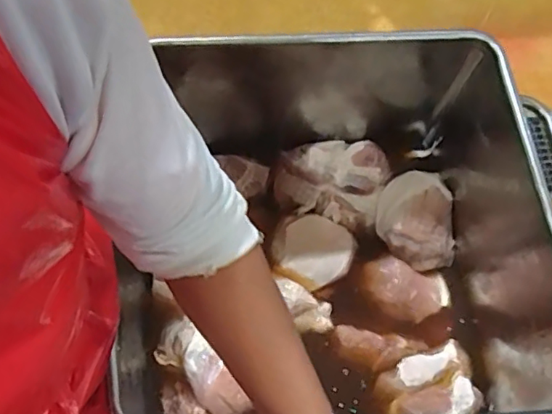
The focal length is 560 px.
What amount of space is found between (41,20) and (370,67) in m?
1.009

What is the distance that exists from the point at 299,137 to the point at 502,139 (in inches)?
17.11

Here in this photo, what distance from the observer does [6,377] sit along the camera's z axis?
0.387m

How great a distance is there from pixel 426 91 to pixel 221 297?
1015 mm

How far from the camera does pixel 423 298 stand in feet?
3.840

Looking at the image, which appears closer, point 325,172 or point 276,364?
point 276,364

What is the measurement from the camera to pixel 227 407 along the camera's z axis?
1054mm

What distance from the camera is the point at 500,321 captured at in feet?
3.806

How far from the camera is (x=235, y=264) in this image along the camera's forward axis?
441 mm

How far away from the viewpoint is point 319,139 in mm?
1266

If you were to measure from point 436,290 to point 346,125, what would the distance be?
1.333ft

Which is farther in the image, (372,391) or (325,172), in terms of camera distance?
(325,172)

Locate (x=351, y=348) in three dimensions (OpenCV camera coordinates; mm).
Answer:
(149, 282, 1125)

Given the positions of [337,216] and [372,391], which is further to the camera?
[337,216]

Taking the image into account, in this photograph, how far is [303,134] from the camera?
1.278 meters

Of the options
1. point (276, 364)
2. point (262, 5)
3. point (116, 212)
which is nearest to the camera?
point (116, 212)

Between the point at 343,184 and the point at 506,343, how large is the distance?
450 millimetres

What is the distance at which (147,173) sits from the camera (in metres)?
0.352

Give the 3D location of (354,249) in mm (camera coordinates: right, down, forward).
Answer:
(167, 91, 1209)

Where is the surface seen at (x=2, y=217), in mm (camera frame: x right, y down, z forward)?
(-128, 5, 256)

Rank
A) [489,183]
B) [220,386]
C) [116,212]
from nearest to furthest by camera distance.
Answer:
[116,212]
[220,386]
[489,183]

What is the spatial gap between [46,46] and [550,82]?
1796 mm

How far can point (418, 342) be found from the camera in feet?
3.714
